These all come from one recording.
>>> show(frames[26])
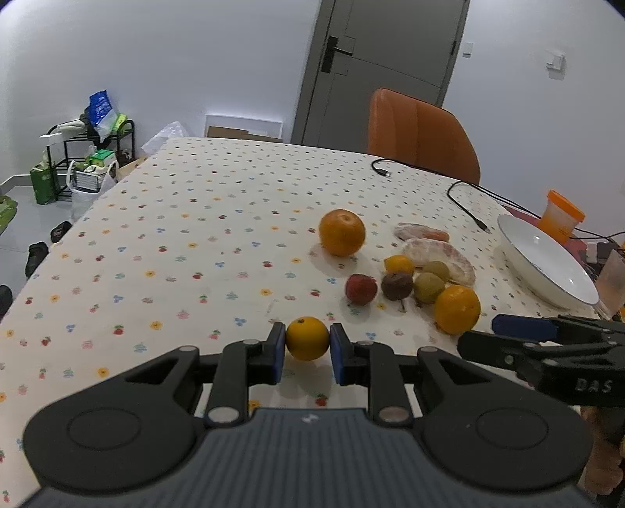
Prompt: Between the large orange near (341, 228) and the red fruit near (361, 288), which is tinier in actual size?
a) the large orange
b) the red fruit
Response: b) the red fruit

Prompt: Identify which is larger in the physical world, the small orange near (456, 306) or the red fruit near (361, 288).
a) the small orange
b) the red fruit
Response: a) the small orange

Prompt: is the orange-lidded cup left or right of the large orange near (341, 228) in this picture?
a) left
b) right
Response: b) right

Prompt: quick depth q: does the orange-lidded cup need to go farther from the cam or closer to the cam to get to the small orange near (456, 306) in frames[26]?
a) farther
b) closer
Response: b) closer

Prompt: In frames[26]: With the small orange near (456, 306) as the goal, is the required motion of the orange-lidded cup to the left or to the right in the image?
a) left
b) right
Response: a) left

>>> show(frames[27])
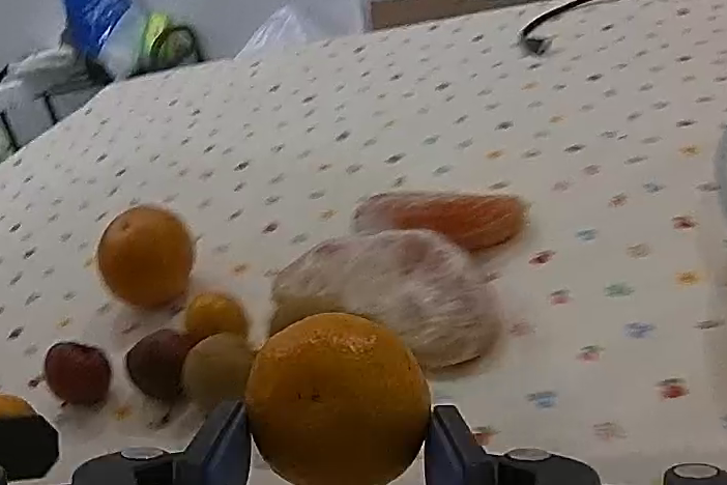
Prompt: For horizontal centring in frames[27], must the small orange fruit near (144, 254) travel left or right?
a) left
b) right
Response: b) right

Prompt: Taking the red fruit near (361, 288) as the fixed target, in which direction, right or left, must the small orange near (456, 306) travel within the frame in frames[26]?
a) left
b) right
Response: a) left

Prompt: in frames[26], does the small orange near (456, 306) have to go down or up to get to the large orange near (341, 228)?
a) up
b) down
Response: a) up

